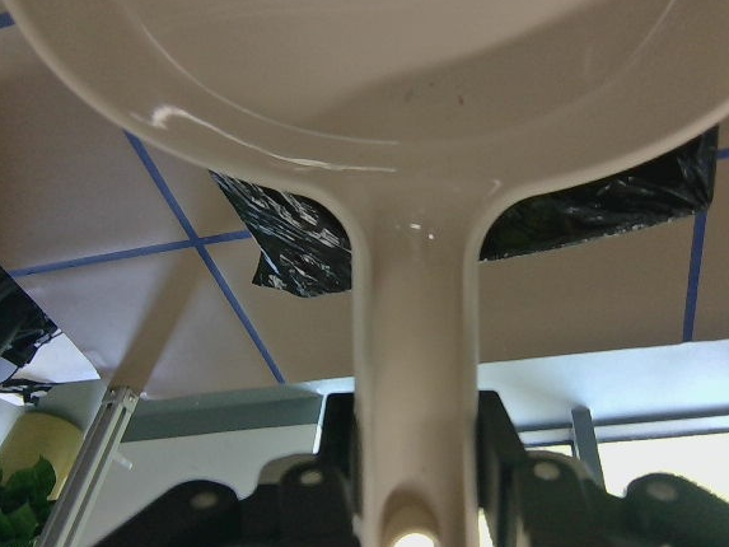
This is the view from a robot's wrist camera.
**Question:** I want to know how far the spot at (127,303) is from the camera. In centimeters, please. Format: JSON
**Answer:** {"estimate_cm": 68.0}

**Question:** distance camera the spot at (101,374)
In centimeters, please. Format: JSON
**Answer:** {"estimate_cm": 78.3}

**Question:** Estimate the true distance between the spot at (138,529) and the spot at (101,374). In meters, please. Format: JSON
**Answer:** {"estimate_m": 0.760}

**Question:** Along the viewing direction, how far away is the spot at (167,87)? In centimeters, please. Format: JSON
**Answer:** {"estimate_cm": 17.7}

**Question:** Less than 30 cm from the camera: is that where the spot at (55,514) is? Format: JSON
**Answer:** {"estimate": false}

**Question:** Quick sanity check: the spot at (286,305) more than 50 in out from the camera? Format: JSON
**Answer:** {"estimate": false}

